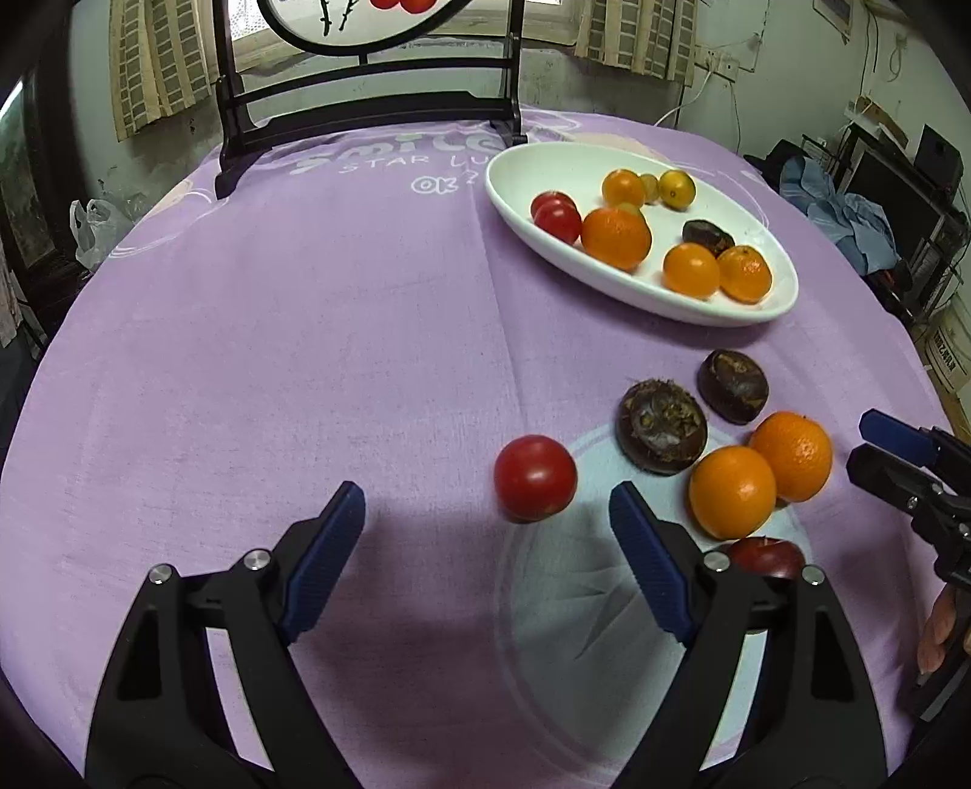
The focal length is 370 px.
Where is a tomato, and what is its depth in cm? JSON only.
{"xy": [534, 475], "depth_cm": 11.9}
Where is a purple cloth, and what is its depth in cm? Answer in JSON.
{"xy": [345, 318], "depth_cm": 18.3}
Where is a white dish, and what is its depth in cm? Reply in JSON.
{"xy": [575, 168], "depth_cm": 29.7}
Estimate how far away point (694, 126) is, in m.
0.834
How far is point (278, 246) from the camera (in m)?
0.222
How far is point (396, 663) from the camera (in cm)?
9.7
